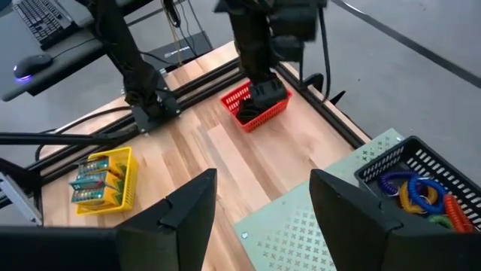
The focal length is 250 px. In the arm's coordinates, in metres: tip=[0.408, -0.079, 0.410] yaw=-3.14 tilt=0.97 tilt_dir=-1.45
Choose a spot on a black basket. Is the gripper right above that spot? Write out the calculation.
Black basket: pixel (421, 169)
Spot straight below the gripper: (282, 263)
Gap right in the picture ≈ 0.216 m
Gap up in the picture ≈ 0.119 m
Picture right, in the arm's axes = (cos(yaw), sin(yaw)) = (cos(-3.14), sin(-3.14)) = (-1.000, -0.002)
Picture up, in the arm's axes = (-sin(yaw), cos(yaw)) = (0.002, -1.000)
Move = gap right × picture right + gap up × picture up = 0.216 × (-1.000, -0.002) + 0.119 × (0.002, -1.000) = (-0.216, -0.119) m
New position = tip + move = (0.408, -0.079) + (-0.216, -0.119) = (0.192, -0.198) m
Distance to move = √((-0.216)² + (-0.119)²) = 0.247 m
Lined up (within 0.02 m)? 0.247 ≥ 0.02, so no
